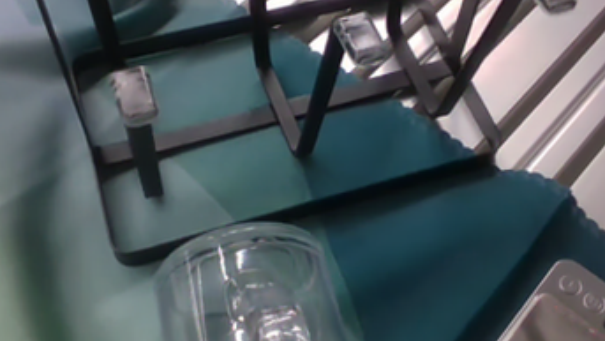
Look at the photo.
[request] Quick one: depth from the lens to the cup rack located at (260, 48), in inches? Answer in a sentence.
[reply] Along the camera's viewing axis, the cup rack located at (260, 48) is 16.9 inches out.
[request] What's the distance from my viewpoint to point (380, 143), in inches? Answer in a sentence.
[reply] Along the camera's viewing axis, point (380, 143) is 16.4 inches out.
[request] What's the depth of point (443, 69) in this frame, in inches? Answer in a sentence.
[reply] The distance from the camera to point (443, 69) comes out to 17.4 inches.
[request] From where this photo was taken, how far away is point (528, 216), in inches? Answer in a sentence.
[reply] From where the picture was taken, point (528, 216) is about 15.3 inches away.
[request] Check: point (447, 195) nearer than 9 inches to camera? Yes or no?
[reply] no
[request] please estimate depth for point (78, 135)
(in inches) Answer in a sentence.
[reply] As far as I can tell, point (78, 135) is 16.1 inches from the camera.
